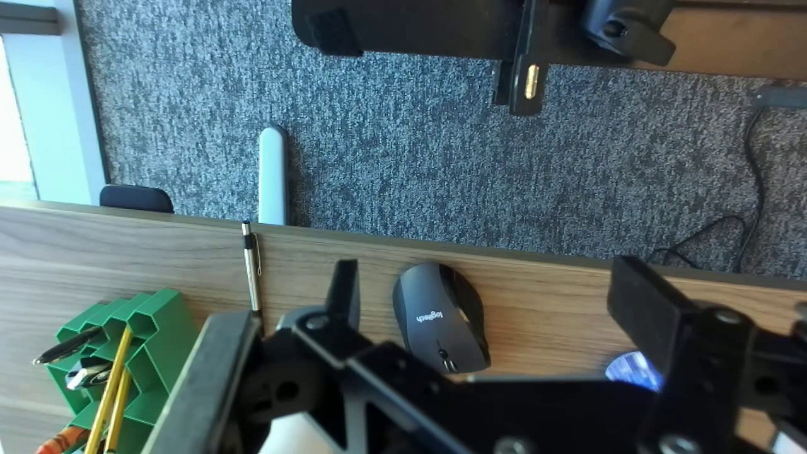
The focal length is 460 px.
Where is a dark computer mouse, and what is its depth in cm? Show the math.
Pixel: (435, 297)
Edge pixels: (398, 324), (483, 312)
Span in pixels = sqrt((483 - 398)^2 + (324 - 312)^2) = 86 px
Actual span ≈ 6.6 cm
Depth = focal length * actual span / span in pixels = 460 * 6.6 / 86 = 35.3 cm
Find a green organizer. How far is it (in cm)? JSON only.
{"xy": [155, 314], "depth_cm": 38.0}
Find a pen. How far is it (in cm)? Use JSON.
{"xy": [68, 347], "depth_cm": 36.2}
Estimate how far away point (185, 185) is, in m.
1.182
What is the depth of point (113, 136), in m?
1.157
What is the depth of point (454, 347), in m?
0.348
